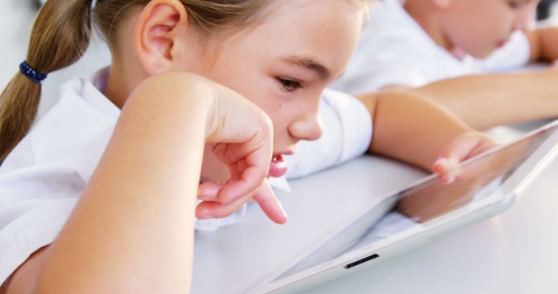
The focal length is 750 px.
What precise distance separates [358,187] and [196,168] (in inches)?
13.6

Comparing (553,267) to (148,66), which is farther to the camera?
(148,66)

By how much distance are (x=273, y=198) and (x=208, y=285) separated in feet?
0.36

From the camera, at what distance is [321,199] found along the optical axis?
0.76m

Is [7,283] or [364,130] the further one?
[364,130]

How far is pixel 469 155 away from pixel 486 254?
24 cm

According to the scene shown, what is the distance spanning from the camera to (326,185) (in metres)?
0.81

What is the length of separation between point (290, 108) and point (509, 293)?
0.25 meters

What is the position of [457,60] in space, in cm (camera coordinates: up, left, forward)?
(17, -34, 144)

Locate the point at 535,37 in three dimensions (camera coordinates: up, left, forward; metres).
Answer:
(0.23, -0.54, 1.59)

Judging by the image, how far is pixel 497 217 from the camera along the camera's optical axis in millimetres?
667

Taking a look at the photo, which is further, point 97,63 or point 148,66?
point 97,63

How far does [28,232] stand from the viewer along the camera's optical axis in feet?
1.68

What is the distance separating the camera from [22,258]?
503 millimetres

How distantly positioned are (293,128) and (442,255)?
175 mm

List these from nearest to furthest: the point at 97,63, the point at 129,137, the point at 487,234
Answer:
the point at 129,137, the point at 487,234, the point at 97,63

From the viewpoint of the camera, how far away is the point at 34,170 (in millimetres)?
579

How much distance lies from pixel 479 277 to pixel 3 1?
1.78 meters

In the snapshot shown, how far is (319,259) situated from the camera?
56 cm

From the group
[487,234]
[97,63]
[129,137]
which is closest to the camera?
[129,137]

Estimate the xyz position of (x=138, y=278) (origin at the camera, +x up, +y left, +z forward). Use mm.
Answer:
(-74, 78, 419)

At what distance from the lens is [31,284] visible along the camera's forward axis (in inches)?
18.8

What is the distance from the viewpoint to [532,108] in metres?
0.98
